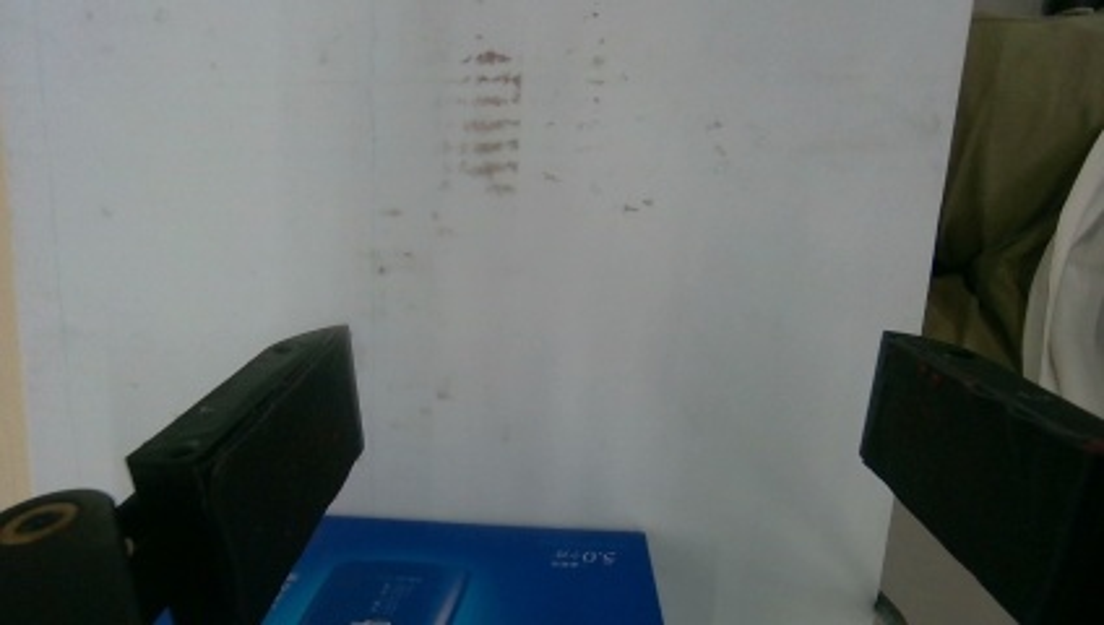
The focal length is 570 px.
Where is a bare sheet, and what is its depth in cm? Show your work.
Pixel: (626, 324)
Edge pixels: (22, 312), (920, 312)
Apparent size = 920 - 22 = 898 px
Real size: about 50.1 cm
Distance from the camera = focal length * real size / apparent size = 570 * 50.1 / 898 = 31.8 cm
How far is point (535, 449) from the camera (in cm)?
31.9
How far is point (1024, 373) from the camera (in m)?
0.380
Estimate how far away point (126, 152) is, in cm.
30.4
